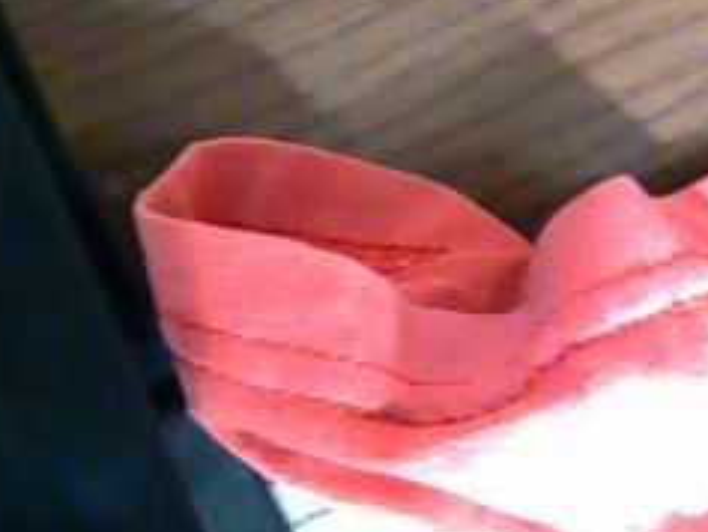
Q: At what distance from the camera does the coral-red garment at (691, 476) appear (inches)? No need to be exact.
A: about 5 in
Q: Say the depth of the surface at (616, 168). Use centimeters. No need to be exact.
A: about 16 cm
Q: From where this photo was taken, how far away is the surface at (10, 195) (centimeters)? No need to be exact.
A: about 13 cm
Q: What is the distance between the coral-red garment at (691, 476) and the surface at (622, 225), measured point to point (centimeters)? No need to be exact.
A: about 4 cm
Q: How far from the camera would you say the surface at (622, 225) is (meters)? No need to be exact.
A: about 0.13 m
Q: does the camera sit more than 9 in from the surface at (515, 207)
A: no
